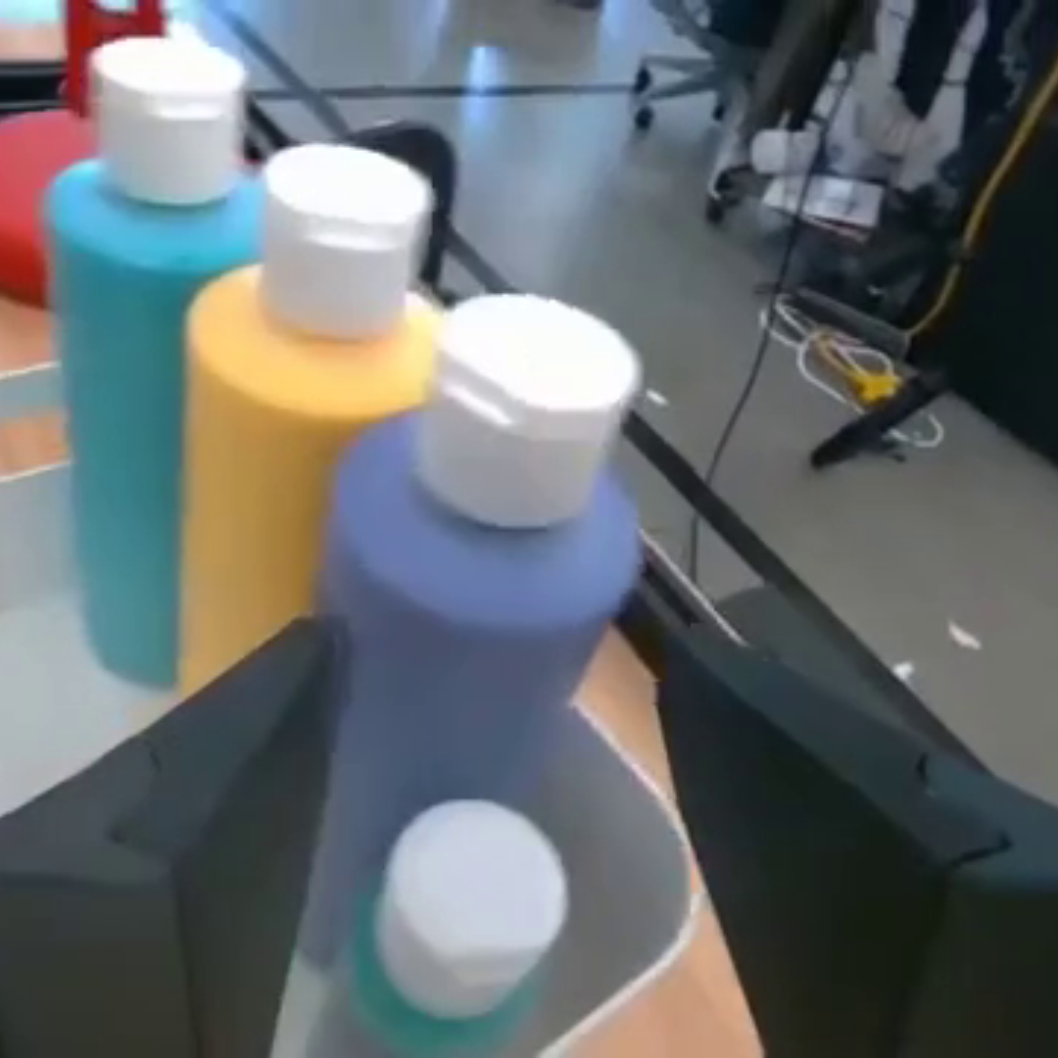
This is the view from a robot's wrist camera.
- A list of the two items meant to run from right to left was accidentally written left to right. Which item heads that mistaken list, the violet-blue bottle at pixel (480, 562) or the teal paint bottle at pixel (154, 207)?
= the teal paint bottle
- If we keep only the pixel columns to the right of the teal paint bottle at pixel (154, 207)'s center, is the violet-blue bottle at pixel (480, 562)'s center kept?
= yes
- Which statement about distance from the camera is false: the teal paint bottle at pixel (154, 207) is nearer or the white cap at pixel (539, 368) is nearer?
= the teal paint bottle is nearer
